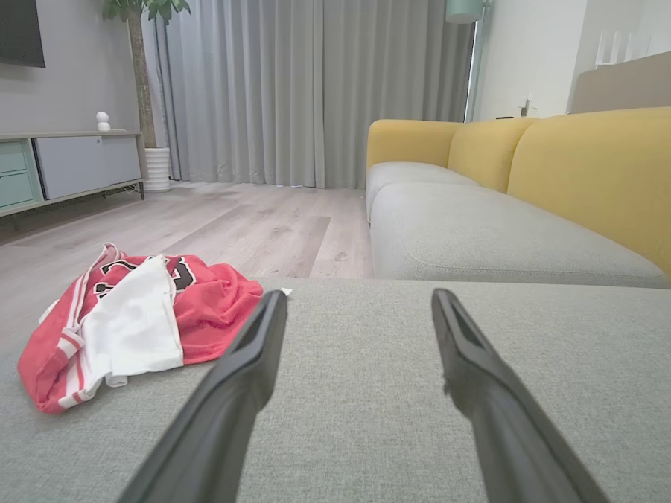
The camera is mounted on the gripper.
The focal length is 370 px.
(1) Does the surface at <34, 275> sit beyond the 2 feet mark from the camera?
A) No
B) Yes
Solution: B) Yes
(2) Does the surface at <285, 239> sit beyond the 12 feet mark from the camera?
A) No
B) Yes
Solution: A) No
(3) Does the surface at <363, 162> sit beyond the 16 feet mark from the camera?
A) No
B) Yes
Solution: A) No
(4) Does the surface at <220, 490> sit beyond the 0.4 feet mark from the camera?
A) No
B) Yes
Solution: A) No
(5) Does the surface at <62, 186> sit beyond the 10 feet mark from the camera?
A) Yes
B) No
Solution: B) No
(6) Does the surface at <392, 57> sit beyond the 5 feet mark from the camera?
A) No
B) Yes
Solution: B) Yes
